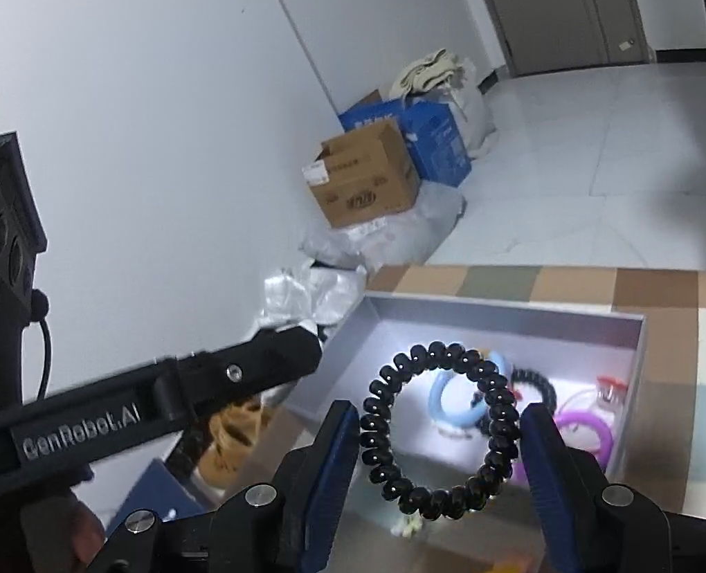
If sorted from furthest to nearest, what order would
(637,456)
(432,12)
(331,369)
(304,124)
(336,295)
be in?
1. (432,12)
2. (304,124)
3. (336,295)
4. (331,369)
5. (637,456)

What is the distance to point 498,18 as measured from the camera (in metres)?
1.978

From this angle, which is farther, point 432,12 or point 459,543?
point 432,12

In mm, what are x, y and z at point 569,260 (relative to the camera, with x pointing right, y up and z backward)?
(494, 63, -888)

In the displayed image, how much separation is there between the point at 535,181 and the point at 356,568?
4.084ft

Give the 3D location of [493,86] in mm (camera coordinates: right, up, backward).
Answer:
(753, 1164, -2163)

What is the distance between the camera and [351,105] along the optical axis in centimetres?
138.5

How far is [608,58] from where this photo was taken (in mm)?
1771

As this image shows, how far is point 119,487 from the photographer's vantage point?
83.5cm

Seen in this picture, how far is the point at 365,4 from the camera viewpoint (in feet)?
4.544

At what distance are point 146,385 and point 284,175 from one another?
46.01 inches

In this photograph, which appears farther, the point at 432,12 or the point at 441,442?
the point at 432,12

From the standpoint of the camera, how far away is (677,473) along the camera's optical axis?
149 mm

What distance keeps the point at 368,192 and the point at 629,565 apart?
3.722ft

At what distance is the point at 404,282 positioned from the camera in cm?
38.3

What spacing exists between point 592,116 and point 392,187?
3.131 feet

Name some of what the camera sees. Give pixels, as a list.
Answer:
- black coil bracelet (438,430)

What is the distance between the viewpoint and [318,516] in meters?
0.072
